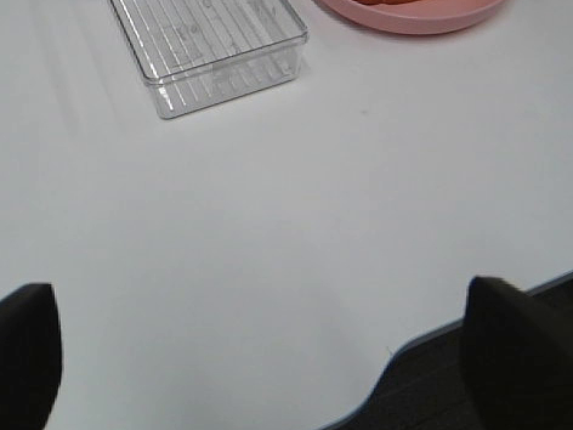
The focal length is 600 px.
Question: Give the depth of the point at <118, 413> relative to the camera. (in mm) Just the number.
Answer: 347

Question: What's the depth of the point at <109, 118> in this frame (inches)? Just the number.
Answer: 18.3

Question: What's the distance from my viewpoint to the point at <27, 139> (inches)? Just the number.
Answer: 17.8

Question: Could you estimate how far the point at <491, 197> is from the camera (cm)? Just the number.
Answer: 43.4

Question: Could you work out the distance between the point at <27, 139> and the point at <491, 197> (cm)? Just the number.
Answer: 34.8

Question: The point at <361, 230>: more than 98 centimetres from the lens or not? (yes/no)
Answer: no

